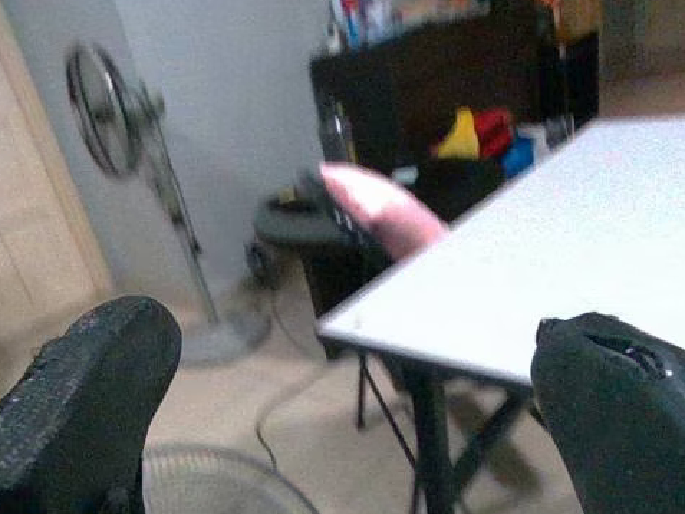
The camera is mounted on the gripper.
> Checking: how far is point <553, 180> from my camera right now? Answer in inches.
About 32.8 in from the camera.
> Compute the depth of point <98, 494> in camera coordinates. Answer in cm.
It's 6.7 cm away.
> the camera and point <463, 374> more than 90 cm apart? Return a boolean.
False
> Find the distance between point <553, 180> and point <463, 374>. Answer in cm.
Just about 46.0 cm.
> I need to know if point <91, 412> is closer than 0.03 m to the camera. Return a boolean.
False
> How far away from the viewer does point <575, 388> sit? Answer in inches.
Estimated at 3.5 in.
